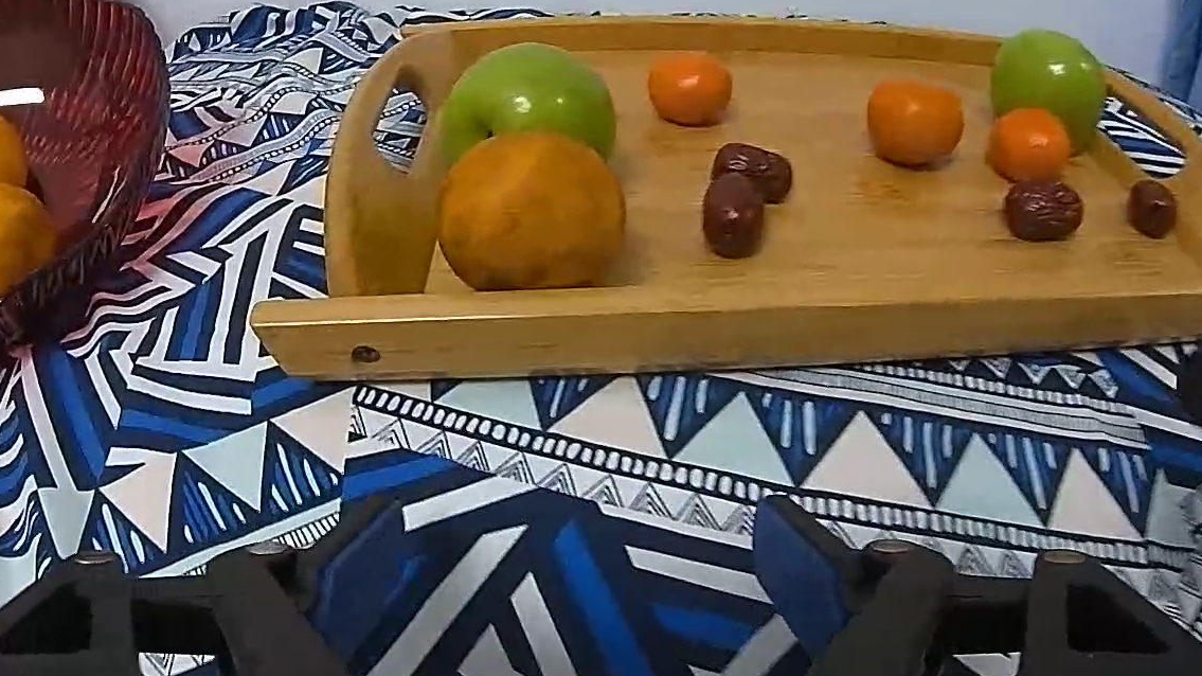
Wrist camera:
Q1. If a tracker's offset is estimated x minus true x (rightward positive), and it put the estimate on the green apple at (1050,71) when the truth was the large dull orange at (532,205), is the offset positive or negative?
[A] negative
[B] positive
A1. [B]

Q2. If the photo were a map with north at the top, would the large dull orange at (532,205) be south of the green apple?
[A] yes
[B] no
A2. [A]

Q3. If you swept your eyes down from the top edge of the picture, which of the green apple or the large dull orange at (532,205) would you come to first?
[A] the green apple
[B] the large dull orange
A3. [A]

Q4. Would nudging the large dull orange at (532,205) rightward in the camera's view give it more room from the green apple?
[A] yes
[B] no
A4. [B]

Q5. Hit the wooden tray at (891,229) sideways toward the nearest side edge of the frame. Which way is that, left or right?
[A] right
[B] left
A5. [A]

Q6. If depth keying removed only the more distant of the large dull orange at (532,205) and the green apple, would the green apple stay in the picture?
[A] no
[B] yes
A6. [A]

